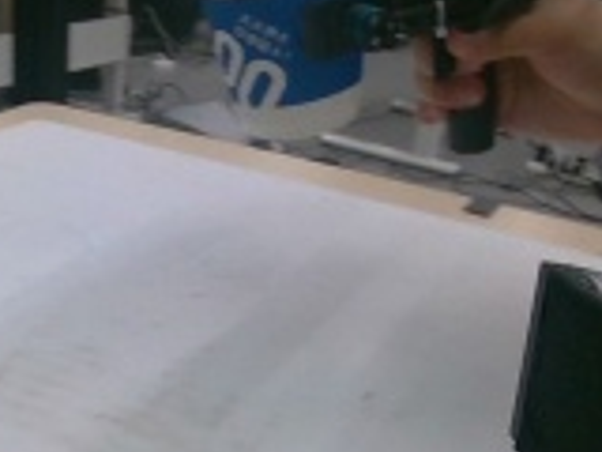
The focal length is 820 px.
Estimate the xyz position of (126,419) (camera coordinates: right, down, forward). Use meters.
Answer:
(-0.075, 0.083, 0.339)

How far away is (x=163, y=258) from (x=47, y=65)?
109.0 centimetres

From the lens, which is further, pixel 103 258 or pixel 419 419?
pixel 103 258

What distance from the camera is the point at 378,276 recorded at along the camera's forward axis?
1.696ft

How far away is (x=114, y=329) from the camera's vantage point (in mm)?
405

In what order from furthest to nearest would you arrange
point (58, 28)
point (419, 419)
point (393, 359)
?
1. point (58, 28)
2. point (393, 359)
3. point (419, 419)

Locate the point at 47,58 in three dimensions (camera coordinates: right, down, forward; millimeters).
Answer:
(-462, -307, 1459)

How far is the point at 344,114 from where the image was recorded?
1.273 ft

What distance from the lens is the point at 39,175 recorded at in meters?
0.59

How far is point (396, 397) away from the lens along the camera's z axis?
1.284 feet

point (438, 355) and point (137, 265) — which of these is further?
point (137, 265)

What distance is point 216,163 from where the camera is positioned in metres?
0.68

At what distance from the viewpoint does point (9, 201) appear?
0.54 m

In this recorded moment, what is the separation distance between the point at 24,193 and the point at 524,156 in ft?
9.12

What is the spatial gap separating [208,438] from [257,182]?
329 mm

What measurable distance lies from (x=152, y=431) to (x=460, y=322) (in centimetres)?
20.8

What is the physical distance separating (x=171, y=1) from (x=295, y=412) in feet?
13.62

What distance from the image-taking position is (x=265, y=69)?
0.37 meters

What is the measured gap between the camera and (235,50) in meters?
0.37

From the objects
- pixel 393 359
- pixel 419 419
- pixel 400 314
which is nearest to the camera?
pixel 419 419

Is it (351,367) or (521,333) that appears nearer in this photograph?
(351,367)

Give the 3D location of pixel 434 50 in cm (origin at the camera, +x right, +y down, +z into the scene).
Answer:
(5.9, -8.0, 40.5)

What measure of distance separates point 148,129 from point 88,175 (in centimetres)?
14.2
